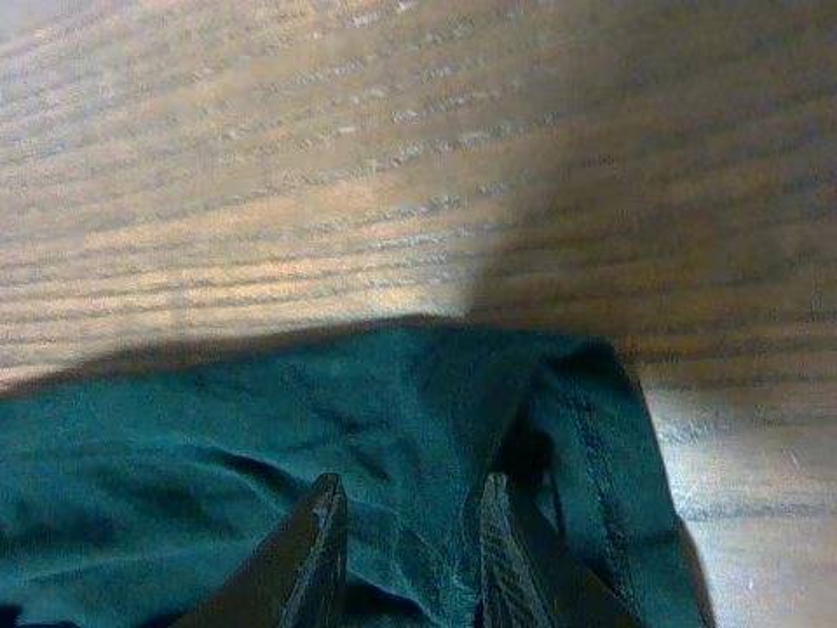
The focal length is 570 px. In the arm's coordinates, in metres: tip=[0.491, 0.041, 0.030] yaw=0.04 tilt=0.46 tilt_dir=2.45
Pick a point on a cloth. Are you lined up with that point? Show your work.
Cloth: pixel (72, 505)
Spot straight below the gripper: (460, 456)
Offset right in the picture ≈ -0.129 m
Offset up in the picture ≈ -0.038 m
Picture right, in the arm's axes = (cos(yaw), sin(yaw)) = (cos(0.04), sin(0.04)) = (0.999, 0.040)
Picture up, in the arm's axes = (-sin(yaw), cos(yaw)) = (-0.040, 0.999)
Move = offset right × picture right + offset up × picture up = -0.129 × (0.999, 0.040) + (-0.038) × (-0.040, 0.999) = (-0.127, -0.043) m
New position = tip + move = (0.491, 0.041) + (-0.127, -0.043) = (0.364, -0.002) m
Length of the move = √((-0.127)² + (-0.043)²) = 0.134 m
Lined up (within 0.02 m)? 0.134 ≥ 0.02, so no
